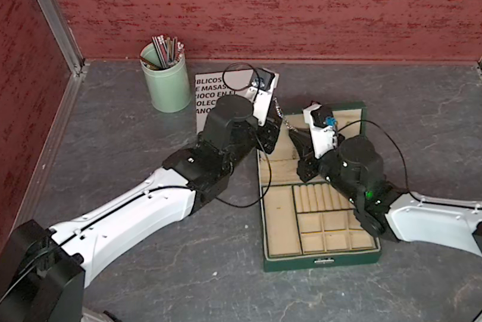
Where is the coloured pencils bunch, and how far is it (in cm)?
(167, 51), 106.3 cm
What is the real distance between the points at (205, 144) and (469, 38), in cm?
90.9
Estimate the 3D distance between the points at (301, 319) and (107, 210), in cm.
48.8
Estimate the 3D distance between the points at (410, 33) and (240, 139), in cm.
75.7
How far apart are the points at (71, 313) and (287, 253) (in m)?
0.47
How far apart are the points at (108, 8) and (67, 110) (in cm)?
29.5
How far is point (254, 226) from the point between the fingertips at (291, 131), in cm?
22.7
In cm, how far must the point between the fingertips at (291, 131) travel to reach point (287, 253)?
23.8
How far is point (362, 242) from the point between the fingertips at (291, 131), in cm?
25.8
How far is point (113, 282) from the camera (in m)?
0.85
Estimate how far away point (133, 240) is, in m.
0.52
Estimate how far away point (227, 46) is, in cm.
123.2
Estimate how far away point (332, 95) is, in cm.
116.7
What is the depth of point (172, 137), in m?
1.07
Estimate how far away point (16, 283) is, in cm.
46.1
